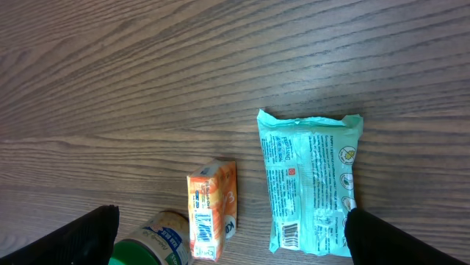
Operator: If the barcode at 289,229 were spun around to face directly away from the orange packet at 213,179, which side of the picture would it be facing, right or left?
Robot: Right
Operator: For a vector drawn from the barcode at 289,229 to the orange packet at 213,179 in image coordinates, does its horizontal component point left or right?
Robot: Left
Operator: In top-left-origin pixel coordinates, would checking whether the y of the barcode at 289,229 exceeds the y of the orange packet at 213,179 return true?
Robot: Yes
